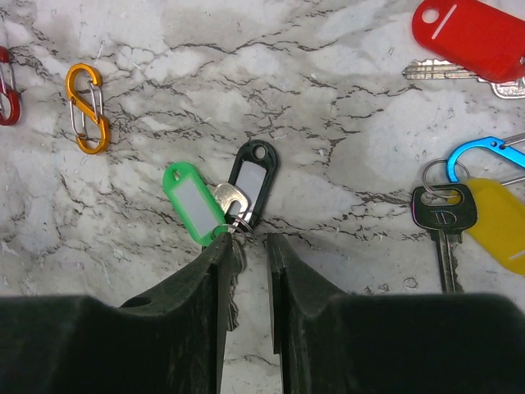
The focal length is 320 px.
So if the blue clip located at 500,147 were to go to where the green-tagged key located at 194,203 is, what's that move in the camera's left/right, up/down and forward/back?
130 mm left, then 23 mm down, then 44 mm forward.
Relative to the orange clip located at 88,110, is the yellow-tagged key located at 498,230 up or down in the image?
Down.
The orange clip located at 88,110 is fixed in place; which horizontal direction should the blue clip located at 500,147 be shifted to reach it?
Left.
